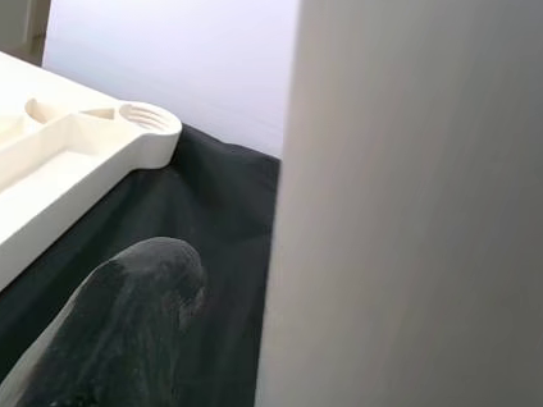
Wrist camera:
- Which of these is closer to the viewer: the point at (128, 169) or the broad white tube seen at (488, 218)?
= broad white tube seen at (488, 218)
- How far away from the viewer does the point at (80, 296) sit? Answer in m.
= 0.074
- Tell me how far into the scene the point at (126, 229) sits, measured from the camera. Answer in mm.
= 386
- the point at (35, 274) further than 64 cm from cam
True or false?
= False.
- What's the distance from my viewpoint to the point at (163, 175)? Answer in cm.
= 47.4
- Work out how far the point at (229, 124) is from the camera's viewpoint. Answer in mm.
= 527
